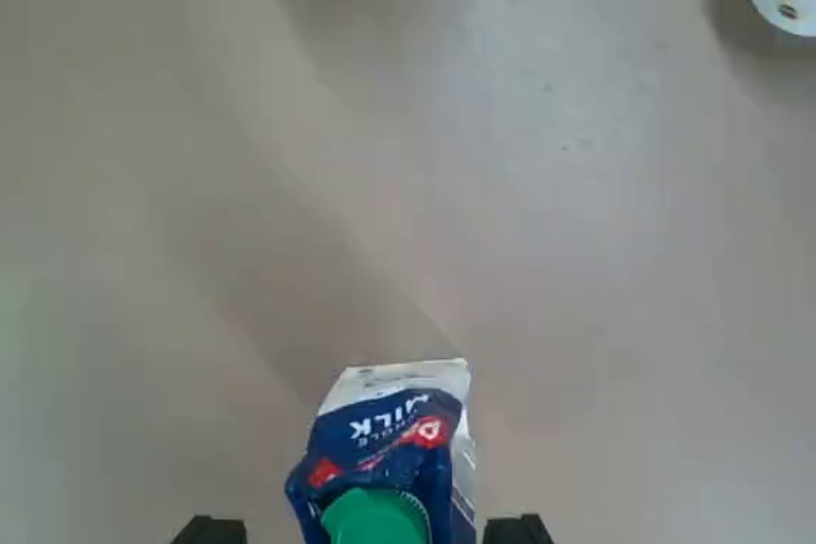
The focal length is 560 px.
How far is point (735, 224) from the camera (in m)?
0.324
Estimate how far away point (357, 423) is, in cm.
23.6
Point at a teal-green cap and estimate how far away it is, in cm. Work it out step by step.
Position in the image: (376, 527)
Endpoints: (331, 541), (429, 541)
Size in the image = 429 - 331 = 98 px
Physical size ≈ 3.1 cm
Depth = focal length · physical size / size in the image = 560 · 3.1 / 98 = 17.7 cm
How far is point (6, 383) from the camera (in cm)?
37.5
